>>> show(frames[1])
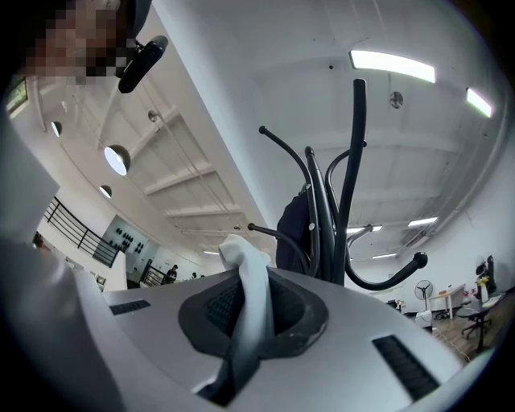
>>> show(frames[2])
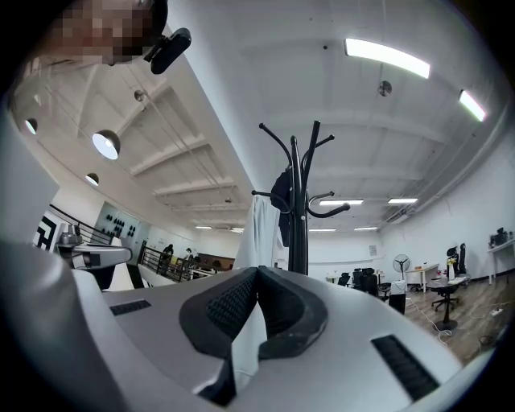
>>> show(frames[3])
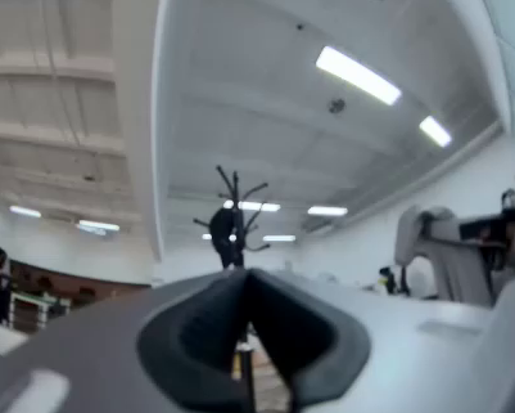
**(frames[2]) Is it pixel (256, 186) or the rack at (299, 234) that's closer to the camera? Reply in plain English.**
Going with the rack at (299, 234).

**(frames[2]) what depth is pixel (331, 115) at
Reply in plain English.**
It's 1.78 m away.

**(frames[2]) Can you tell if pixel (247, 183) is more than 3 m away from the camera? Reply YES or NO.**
NO.

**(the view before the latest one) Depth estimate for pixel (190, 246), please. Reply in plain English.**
About 6.26 m.

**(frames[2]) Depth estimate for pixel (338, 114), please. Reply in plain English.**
1.72 m, roughly.

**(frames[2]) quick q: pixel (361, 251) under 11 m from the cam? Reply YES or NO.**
YES.

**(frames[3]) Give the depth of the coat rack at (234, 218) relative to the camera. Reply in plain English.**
I'd estimate 0.85 m.

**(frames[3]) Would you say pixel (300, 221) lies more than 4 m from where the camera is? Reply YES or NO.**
YES.

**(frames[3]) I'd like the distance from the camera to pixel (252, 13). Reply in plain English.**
Its depth is about 1.53 m.

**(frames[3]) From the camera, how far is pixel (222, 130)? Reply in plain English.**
3.14 m, roughly.

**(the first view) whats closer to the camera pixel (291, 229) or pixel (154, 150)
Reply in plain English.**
That would be pixel (291, 229).

